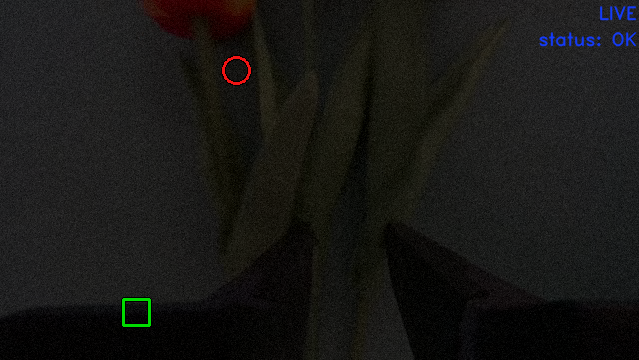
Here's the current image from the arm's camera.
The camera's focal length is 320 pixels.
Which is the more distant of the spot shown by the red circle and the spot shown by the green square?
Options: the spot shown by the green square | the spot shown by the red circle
the spot shown by the red circle
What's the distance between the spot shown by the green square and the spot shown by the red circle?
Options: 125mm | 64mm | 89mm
89mm
